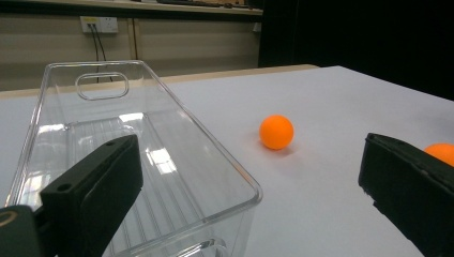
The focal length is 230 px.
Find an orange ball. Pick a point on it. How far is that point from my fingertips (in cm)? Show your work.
Where the fingertips would meet: at (246, 143), depth ≈ 11.4 cm
Orange ball: at (276, 126), depth ≈ 26.0 cm
Ahead = object depth − fingertip depth = 26.0 − 11.4 = 14.6 cm
Right of the fingertips ≈ 4.6 cm
Down from the fingertips ≈ -0.9 cm
Distance = √(ahead² + right² + down²) = √(14.6² + 4.6² + (-0.9)²) = 15.3 cm
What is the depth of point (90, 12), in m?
1.19
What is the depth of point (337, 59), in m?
1.17
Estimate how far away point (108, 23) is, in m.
1.24
